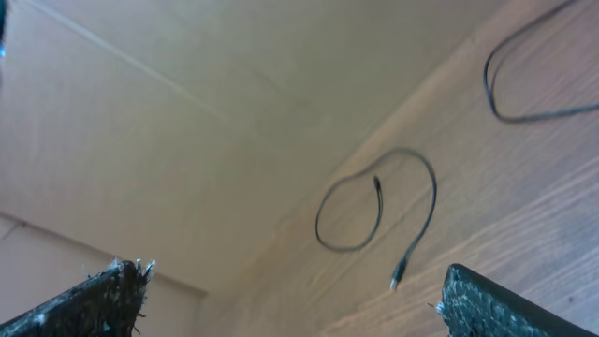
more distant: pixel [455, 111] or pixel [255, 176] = Pixel [255, 176]
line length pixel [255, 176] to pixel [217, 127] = 0.167 m
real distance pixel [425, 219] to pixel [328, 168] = 0.350 m
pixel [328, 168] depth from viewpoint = 0.802 m
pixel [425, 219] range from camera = 0.482 m
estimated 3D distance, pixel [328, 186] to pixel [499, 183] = 0.424 m
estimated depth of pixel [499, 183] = 0.410 m
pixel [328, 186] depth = 0.786 m
